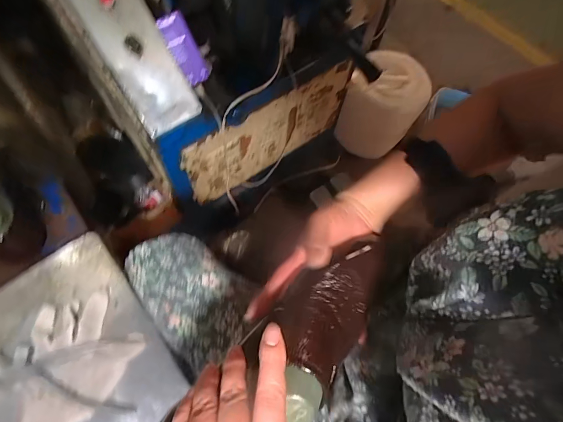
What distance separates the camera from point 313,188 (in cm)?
144.6

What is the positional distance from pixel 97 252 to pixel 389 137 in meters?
1.27

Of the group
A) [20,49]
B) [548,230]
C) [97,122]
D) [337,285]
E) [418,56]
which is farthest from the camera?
[418,56]

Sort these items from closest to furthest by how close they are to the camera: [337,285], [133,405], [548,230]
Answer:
1. [548,230]
2. [337,285]
3. [133,405]

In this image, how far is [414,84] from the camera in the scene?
1314 mm

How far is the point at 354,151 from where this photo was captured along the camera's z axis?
1536 mm

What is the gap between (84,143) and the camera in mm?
958

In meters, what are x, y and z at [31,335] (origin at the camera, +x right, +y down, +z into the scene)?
(-0.327, 0.163, 0.445)

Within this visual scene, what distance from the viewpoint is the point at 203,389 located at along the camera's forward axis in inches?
9.96

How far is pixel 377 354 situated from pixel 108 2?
2.476 ft

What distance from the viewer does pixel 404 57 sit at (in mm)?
1314

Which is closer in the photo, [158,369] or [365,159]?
[158,369]

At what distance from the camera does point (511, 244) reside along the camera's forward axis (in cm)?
22.9

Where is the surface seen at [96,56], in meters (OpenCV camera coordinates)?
(-0.370, -0.308, 0.683)

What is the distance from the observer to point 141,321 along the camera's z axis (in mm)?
459

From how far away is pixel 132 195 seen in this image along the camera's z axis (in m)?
1.02

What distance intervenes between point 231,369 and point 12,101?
1.60m

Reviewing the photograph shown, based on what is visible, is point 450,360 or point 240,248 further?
point 240,248

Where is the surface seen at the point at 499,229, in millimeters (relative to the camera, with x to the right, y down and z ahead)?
(142, 12, 235)

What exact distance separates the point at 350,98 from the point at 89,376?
119.2 centimetres

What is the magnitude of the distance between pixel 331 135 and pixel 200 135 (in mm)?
771

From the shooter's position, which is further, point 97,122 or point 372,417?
point 97,122

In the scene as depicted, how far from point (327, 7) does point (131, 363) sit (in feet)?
2.10
